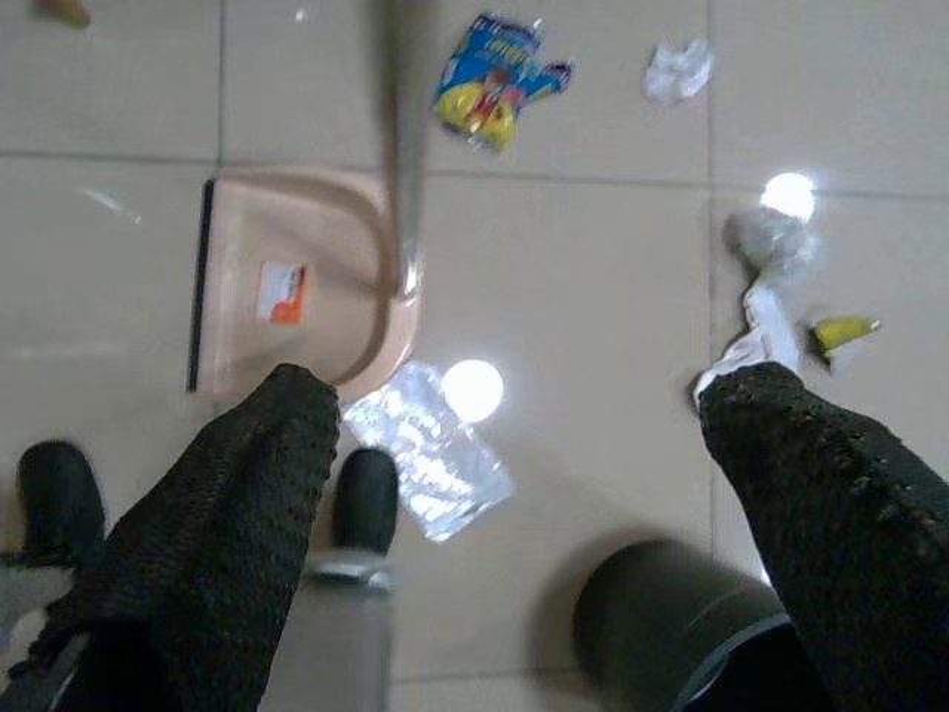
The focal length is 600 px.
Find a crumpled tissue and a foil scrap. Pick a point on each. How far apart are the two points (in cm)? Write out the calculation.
Crumpled tissue: at (678, 70), depth ~ 67.9 cm
Foil scrap: at (430, 444), depth ~ 65.3 cm
Gap across the image ~ 50.7 cm
Depth gap = 67.9 - 65.3 = 2.6 cm
Straight-line distance = sqrt(gap across the image**2 + depth gap**2) = sqrt(50.7**2 + 2.6**2) = 50.8 cm
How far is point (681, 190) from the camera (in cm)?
68.6
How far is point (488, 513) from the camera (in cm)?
66.7
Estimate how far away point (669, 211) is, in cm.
68.5
